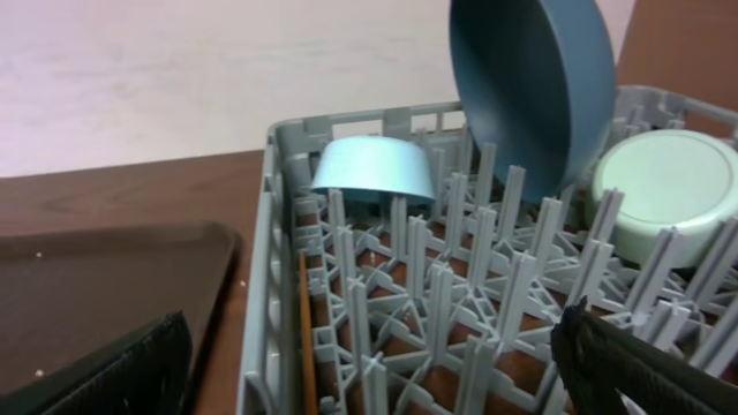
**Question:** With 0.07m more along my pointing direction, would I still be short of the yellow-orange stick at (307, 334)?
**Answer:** Yes

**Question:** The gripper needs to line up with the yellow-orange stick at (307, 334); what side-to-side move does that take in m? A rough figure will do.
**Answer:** Left 0.04m

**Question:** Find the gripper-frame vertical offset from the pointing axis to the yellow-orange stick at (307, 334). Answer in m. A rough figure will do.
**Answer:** Down 0.12m

